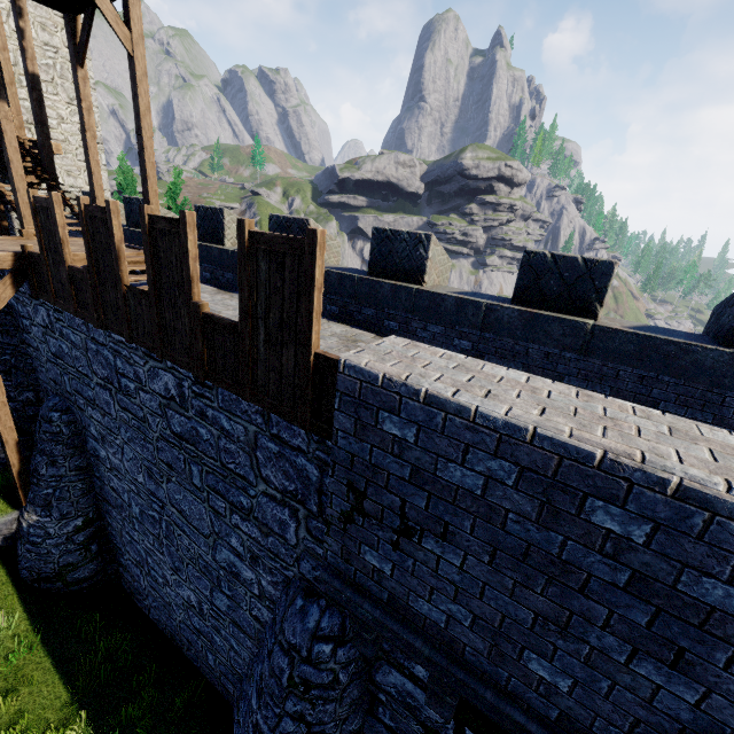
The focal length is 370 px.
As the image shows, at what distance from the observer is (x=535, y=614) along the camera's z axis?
275cm

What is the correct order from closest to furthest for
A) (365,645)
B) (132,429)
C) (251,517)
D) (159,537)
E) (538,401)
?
1. (538,401)
2. (365,645)
3. (251,517)
4. (132,429)
5. (159,537)

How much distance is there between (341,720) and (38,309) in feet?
33.0

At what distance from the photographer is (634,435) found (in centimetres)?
238

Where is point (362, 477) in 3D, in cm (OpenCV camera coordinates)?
(-4, 102, 339)

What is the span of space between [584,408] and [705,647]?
4.92ft

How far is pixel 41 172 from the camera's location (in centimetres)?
1182

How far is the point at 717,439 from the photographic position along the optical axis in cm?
244

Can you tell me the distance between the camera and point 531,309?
6090 millimetres

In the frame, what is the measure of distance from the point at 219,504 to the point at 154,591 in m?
5.25

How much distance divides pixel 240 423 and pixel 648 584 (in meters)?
4.55

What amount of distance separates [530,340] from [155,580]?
995cm

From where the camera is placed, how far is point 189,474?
20.9 feet

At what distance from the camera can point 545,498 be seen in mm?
2477

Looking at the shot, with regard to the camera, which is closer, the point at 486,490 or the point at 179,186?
the point at 486,490

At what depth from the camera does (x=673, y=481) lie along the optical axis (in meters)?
2.04

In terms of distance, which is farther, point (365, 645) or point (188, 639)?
point (188, 639)

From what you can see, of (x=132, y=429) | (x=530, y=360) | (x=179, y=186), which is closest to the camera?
(x=530, y=360)

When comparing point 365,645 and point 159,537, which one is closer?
point 365,645

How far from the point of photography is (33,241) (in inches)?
384

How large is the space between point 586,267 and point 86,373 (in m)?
9.75

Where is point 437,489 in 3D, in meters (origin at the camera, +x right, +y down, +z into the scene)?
(0.57, 0.98, 2.96)

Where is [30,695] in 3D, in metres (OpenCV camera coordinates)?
(-6.82, 6.66, 7.44)
